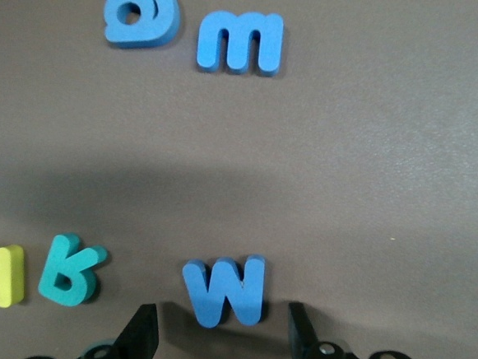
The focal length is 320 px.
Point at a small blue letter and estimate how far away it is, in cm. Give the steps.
Location: (156, 26)
Edge pixels: (106, 23), (178, 23)
Size in pixels = 178 - 106 = 72 px
Actual size ≈ 3.3 cm
Depth = focal length · actual size / size in pixels = 320 · 3.3 / 72 = 14.7 cm
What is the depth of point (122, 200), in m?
0.158
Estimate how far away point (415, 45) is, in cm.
13.5
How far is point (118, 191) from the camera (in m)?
0.158
